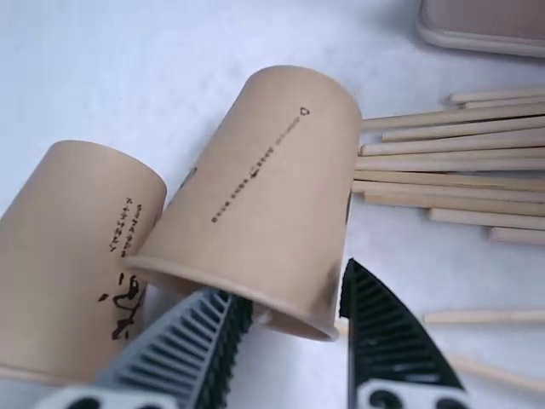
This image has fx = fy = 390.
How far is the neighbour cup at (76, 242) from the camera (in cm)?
12.2
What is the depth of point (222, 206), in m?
0.104
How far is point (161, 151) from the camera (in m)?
0.184
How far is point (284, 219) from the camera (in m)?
0.105
